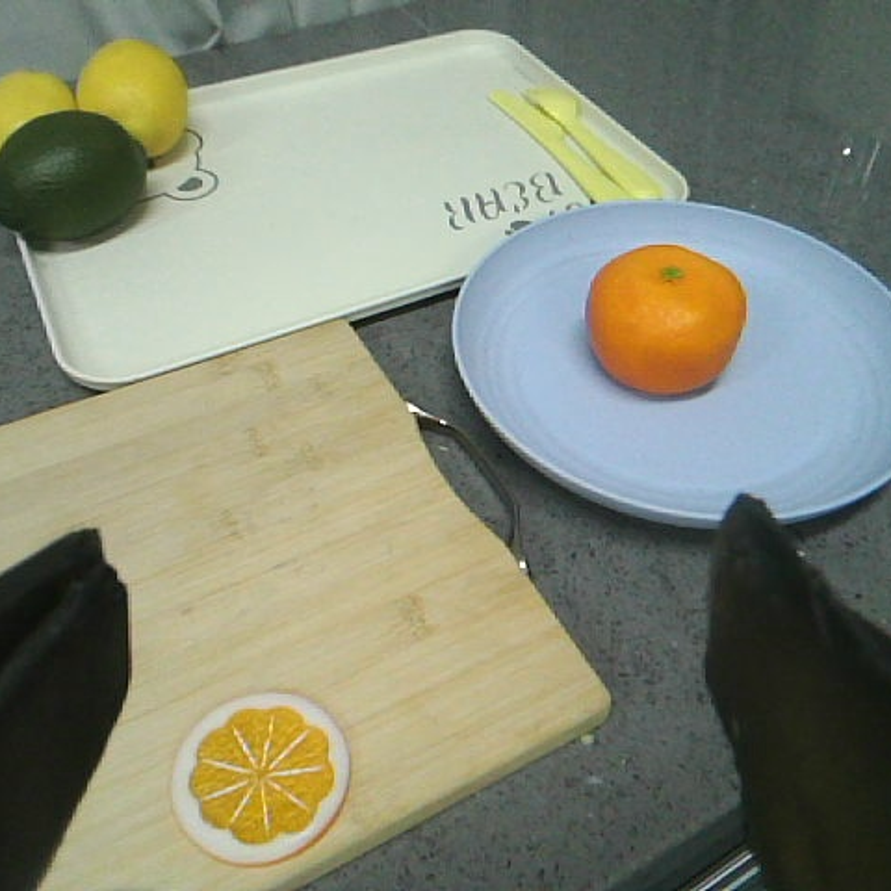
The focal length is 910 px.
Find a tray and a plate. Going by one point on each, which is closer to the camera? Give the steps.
Tray: pixel (342, 186), depth ≈ 57.8 cm
Plate: pixel (817, 413), depth ≈ 43.8 cm
Depths: 43.8 < 57.8
Closer to the camera: plate
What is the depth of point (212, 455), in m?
0.406
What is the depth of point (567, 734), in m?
0.324
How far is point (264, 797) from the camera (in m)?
0.300
